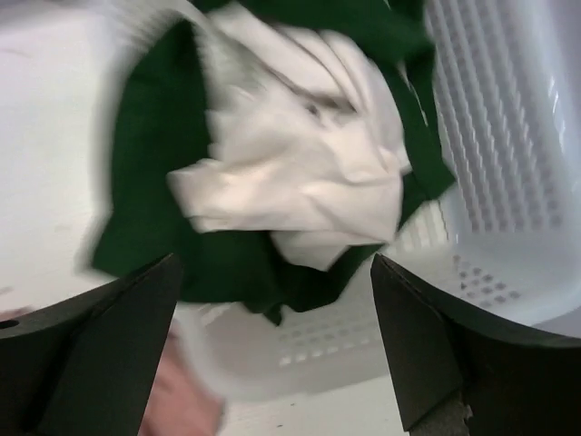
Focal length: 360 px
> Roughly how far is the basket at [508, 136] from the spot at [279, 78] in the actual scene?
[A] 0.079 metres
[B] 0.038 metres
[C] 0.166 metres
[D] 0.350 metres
[C]
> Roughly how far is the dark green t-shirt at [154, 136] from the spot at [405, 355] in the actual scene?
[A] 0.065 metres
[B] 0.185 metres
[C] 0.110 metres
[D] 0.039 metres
[B]
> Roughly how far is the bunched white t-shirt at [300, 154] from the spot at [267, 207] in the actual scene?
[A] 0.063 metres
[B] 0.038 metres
[B]
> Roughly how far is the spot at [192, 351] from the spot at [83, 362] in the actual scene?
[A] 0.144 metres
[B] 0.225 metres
[A]
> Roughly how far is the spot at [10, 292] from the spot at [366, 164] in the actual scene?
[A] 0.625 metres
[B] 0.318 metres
[B]
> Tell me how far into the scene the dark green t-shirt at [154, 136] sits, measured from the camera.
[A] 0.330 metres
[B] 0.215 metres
[B]
